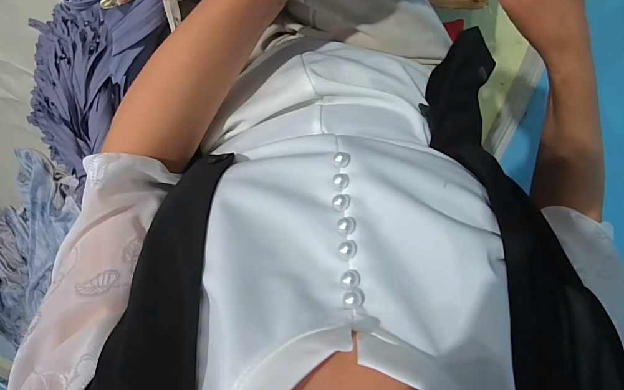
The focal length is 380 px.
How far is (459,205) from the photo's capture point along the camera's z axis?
21.4 cm

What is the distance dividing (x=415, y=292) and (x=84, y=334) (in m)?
0.19

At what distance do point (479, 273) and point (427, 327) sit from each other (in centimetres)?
3.8

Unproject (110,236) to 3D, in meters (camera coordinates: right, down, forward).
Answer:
(-0.142, 0.031, 0.244)

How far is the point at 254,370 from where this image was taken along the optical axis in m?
0.15

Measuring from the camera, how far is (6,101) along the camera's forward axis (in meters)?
0.82

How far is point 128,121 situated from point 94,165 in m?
0.05

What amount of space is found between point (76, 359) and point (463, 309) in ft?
0.69

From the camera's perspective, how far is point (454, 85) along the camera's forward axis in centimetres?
35.0

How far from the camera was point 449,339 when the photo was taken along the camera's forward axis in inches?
6.75

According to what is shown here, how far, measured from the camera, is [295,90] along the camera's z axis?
0.30 m

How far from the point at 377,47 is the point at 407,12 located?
0.167 ft

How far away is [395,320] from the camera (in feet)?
0.59

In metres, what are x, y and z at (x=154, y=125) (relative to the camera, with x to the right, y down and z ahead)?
(-0.121, -0.053, 0.274)

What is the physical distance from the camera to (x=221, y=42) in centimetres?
25.8

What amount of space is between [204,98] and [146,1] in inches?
4.61

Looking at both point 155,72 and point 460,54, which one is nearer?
point 155,72

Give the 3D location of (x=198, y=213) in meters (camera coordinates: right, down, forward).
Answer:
(-0.067, 0.012, 0.219)

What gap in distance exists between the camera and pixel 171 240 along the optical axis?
213 millimetres
